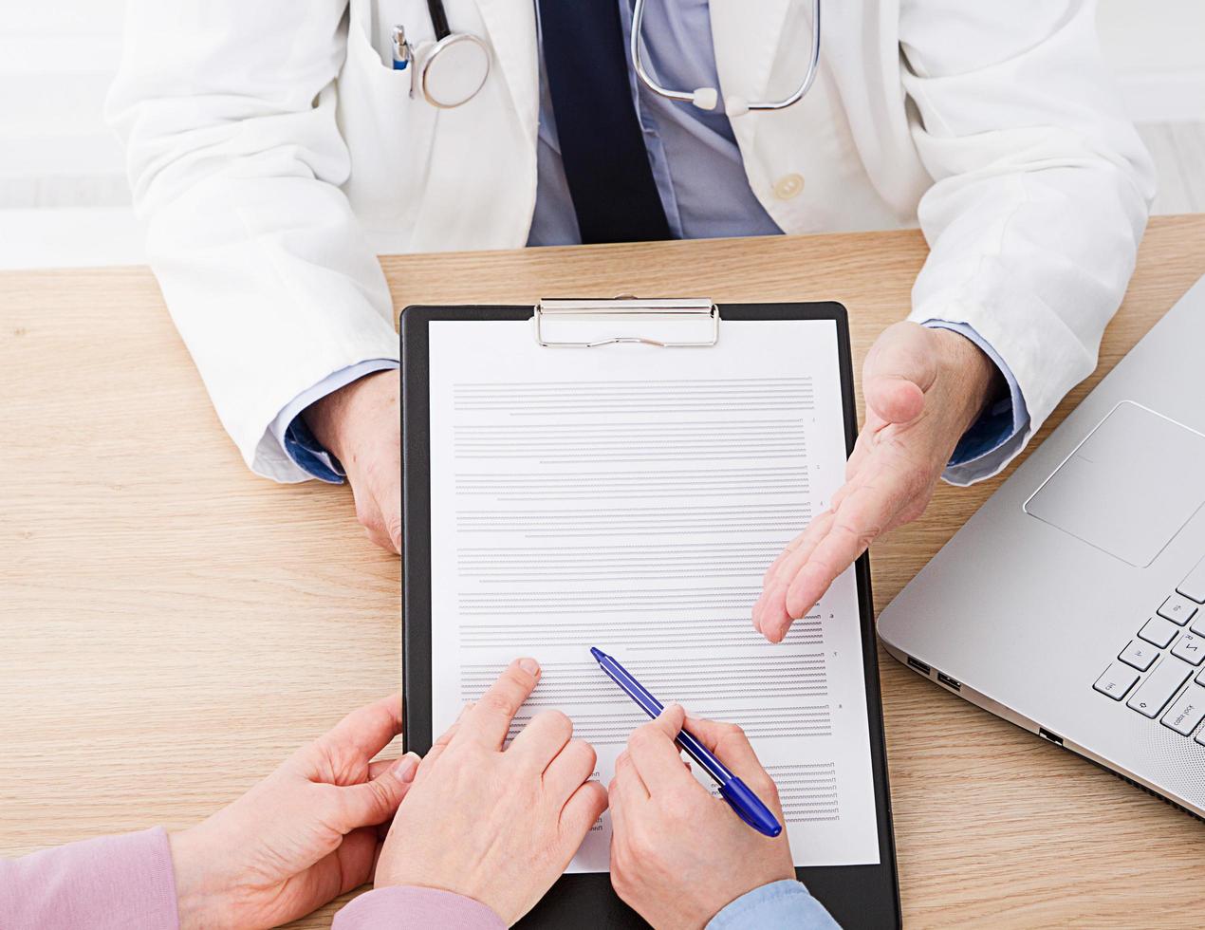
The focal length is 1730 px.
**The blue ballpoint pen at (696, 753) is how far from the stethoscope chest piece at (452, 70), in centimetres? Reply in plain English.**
From the stethoscope chest piece at (452, 70) to the blue ballpoint pen at (696, 753) it is 49.9 cm.

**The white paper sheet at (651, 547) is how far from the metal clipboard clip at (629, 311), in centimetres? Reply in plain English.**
From the metal clipboard clip at (629, 311) to the white paper sheet at (651, 547) it is 12.8 cm.

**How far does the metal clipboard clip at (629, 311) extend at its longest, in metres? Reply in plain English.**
End to end, the metal clipboard clip at (629, 311) spans about 0.098 m.

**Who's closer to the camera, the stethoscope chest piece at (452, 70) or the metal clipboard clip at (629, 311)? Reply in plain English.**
Between the stethoscope chest piece at (452, 70) and the metal clipboard clip at (629, 311), the one that comes first in depth is the metal clipboard clip.

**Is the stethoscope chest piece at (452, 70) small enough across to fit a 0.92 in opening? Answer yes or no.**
No.

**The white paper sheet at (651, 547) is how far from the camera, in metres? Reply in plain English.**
The range from the camera to the white paper sheet at (651, 547) is 0.881 m.

